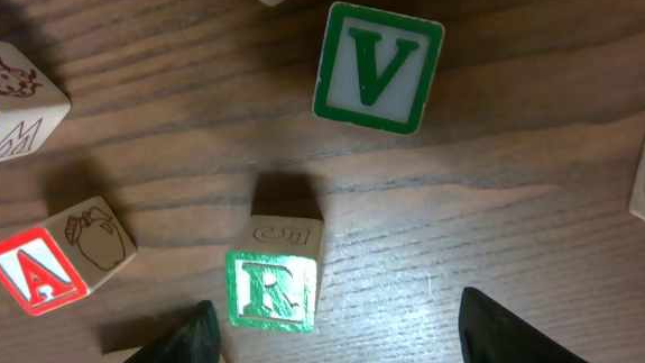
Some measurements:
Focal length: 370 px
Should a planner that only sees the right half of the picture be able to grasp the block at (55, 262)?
No
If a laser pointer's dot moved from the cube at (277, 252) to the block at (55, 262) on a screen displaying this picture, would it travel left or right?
Left
